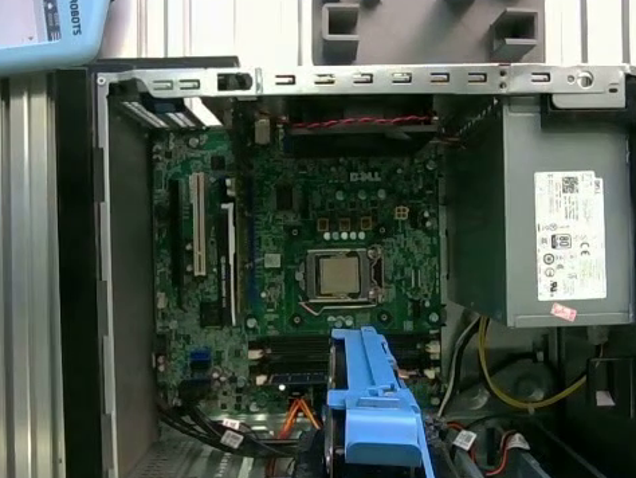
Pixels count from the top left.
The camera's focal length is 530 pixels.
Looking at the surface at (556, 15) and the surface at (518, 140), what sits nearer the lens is the surface at (518, 140).
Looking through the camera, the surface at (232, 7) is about 47.2 cm away.
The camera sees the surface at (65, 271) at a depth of 29.9 cm.
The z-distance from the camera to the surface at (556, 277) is 31.4 cm.
